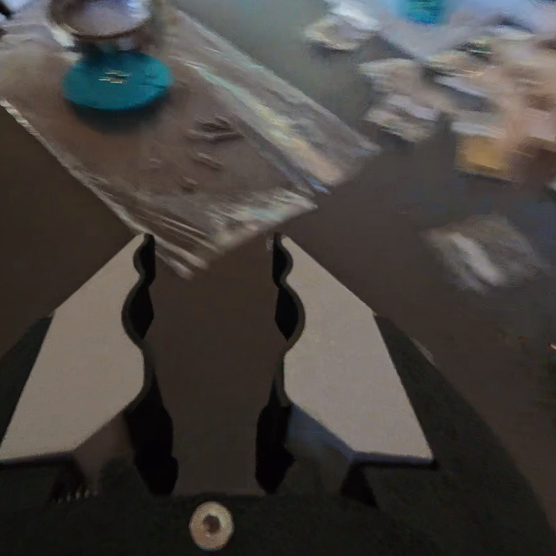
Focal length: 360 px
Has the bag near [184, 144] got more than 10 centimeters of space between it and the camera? Yes
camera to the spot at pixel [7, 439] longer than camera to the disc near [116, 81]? No
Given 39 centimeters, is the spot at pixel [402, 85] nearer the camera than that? Yes
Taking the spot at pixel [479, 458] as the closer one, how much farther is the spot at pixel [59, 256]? 13 centimeters
